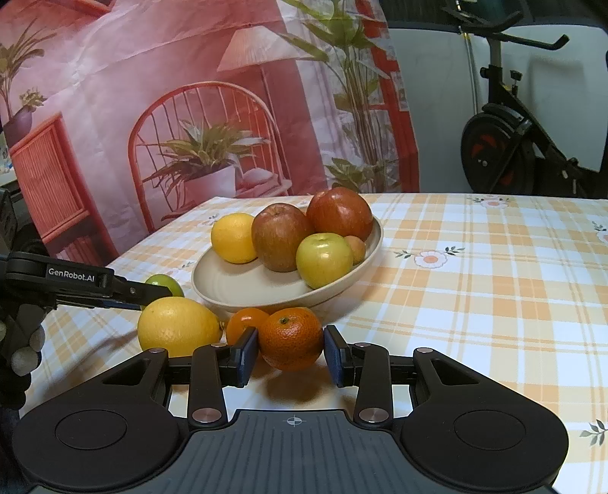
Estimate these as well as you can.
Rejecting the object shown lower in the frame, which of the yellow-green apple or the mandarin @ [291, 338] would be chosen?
the yellow-green apple
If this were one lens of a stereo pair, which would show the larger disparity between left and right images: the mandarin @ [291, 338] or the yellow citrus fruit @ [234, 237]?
the mandarin
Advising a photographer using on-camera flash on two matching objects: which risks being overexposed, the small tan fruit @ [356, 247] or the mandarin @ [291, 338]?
the mandarin
